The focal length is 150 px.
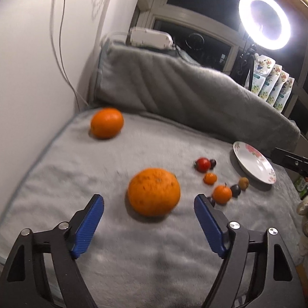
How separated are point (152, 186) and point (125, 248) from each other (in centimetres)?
8.8

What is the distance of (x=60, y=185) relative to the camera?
18.6 cm

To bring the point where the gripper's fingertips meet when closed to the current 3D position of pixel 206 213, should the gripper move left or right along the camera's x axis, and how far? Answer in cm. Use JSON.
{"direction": "right", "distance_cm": 4.0}

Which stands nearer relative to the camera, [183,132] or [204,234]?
[204,234]

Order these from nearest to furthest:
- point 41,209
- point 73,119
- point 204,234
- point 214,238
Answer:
1. point 214,238
2. point 41,209
3. point 204,234
4. point 73,119

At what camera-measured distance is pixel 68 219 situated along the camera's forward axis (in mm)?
152

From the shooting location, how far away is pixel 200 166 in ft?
0.975

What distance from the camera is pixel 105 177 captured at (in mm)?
226

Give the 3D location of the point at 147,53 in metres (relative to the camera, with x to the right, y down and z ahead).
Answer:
(-0.014, -0.271, 0.326)

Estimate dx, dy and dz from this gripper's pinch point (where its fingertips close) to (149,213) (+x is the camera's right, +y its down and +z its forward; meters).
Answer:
(-0.001, 0.037, 0.045)

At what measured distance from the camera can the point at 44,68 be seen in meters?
0.166

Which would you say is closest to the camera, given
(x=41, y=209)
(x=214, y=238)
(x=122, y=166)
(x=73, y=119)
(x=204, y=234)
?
(x=214, y=238)

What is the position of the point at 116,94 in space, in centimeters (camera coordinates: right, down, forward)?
(-10.3, -16.4, 36.8)

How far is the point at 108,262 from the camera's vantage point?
0.130 m

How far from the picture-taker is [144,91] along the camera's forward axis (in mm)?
385

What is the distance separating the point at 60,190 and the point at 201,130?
420mm

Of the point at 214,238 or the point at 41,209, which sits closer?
the point at 214,238

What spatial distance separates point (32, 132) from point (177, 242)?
295 millimetres

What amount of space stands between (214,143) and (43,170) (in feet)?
1.452

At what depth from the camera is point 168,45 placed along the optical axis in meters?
0.323

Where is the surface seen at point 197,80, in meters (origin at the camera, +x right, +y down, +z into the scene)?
(0.118, -0.196, 0.342)

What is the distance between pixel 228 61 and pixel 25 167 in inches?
52.63

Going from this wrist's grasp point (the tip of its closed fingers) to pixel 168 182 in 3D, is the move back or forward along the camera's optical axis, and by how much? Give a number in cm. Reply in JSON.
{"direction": "forward", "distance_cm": 5.8}

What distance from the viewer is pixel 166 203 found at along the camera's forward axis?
0.175 metres

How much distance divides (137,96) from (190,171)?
257 mm

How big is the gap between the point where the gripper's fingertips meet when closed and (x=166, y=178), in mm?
66

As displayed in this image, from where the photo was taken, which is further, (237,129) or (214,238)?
(237,129)
